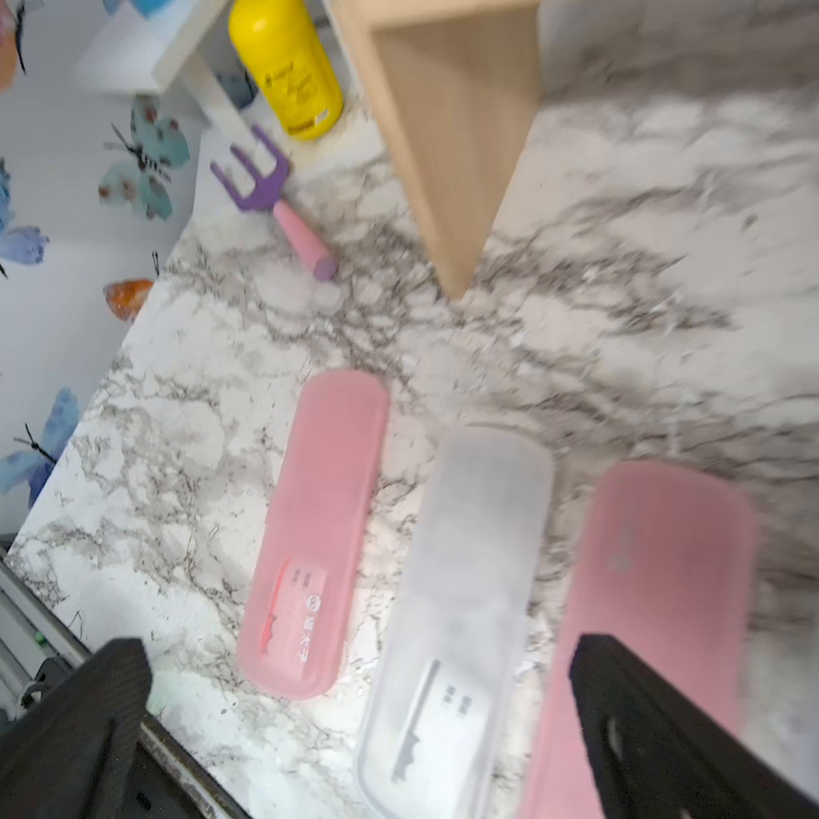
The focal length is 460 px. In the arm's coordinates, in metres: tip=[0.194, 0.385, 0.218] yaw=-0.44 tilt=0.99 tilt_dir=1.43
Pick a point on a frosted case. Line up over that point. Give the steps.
Frosted case: pixel (454, 641)
Going straight down, the gripper lands at: (493, 659)
Offset right in the image: about -0.022 m
Offset up in the image: about 0.009 m
Image right, in the arm's axes = (cos(yaw), sin(yaw)) = (cos(-0.44), sin(-0.44)) = (0.905, -0.426)
Image up, in the arm's axes = (-sin(yaw), cos(yaw)) = (0.426, 0.905)
Move = offset right * image right + offset up * image up = -0.022 * (0.905, -0.426) + 0.009 * (0.426, 0.905) = (-0.016, 0.018) m
New position = tip + move = (0.194, 0.385) + (-0.016, 0.018) = (0.178, 0.403) m
Distance to move = sqrt((-0.016)^2 + 0.018^2) = 0.024 m
Lined up before the move (within 0.02 m)? 0.024 >= 0.02, so no
